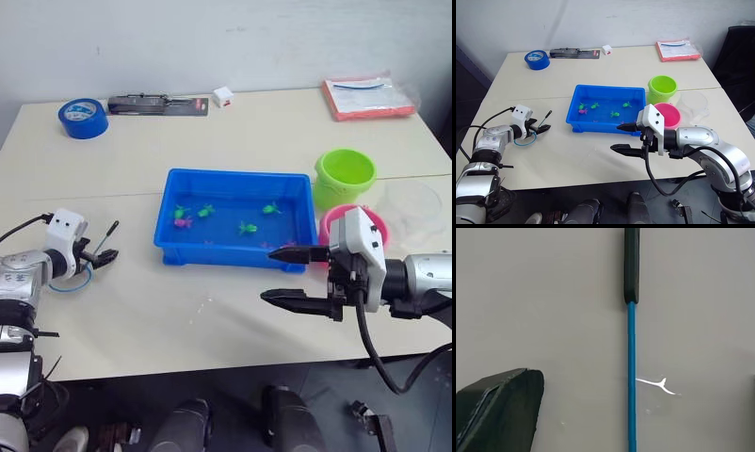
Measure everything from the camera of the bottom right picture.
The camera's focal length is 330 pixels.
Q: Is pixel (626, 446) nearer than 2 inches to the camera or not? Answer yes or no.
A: no
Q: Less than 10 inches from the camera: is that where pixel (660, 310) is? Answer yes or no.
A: yes
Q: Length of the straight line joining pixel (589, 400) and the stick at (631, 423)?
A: The distance is about 0.6 inches.
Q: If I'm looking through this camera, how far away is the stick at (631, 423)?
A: About 3.7 inches from the camera.
